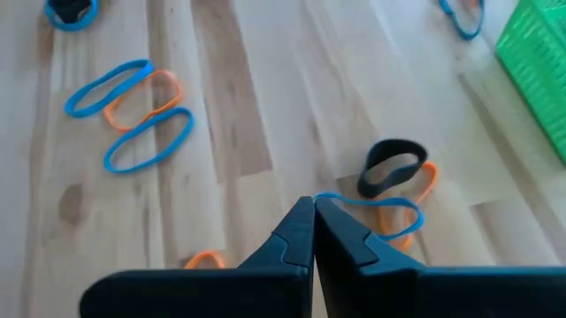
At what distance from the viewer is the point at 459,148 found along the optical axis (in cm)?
22.9

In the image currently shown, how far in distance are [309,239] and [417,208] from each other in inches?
5.97

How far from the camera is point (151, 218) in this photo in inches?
8.17

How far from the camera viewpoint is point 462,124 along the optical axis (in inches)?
9.32

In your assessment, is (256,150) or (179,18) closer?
(256,150)

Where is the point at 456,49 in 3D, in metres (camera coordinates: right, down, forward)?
(0.157, -0.103, 0.266)

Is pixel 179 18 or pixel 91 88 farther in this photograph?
pixel 179 18

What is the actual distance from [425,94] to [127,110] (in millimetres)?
255

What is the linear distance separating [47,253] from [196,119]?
14.1cm

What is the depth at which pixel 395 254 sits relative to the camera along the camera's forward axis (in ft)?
0.207

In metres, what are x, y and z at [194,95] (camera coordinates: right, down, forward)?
(-0.081, -0.054, 0.246)

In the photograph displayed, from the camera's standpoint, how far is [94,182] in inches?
8.56

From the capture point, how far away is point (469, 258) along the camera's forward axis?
0.198 meters

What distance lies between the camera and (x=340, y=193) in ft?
0.705

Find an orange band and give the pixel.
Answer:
(416, 196)

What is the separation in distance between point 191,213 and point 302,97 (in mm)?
130

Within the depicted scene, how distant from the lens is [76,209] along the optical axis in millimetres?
210

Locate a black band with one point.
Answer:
(391, 165)

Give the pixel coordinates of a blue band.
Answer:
(367, 205)
